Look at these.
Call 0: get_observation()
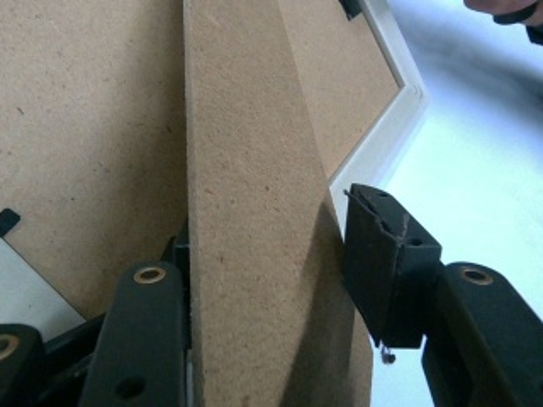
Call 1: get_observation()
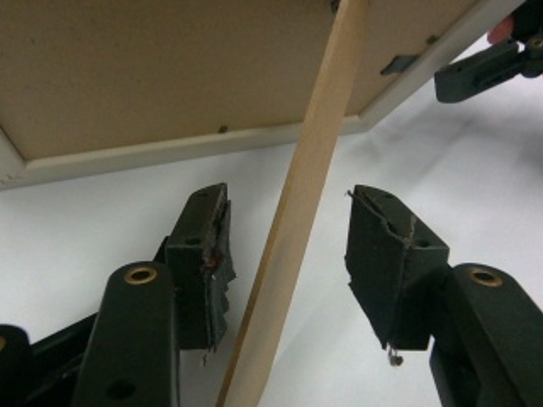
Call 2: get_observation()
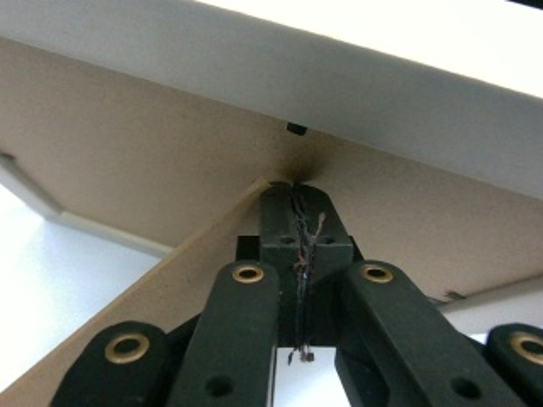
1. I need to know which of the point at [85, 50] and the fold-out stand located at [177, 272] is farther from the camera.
the fold-out stand located at [177, 272]
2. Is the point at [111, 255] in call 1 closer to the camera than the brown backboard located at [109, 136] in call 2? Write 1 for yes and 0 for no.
0
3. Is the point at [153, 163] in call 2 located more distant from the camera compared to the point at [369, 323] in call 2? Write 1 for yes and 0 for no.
1
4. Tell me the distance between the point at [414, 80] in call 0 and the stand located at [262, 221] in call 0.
23.3 cm
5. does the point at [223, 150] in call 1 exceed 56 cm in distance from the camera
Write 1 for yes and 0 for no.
0
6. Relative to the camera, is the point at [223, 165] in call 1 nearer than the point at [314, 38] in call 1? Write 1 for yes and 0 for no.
0
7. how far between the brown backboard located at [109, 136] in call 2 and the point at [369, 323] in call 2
11.8 cm
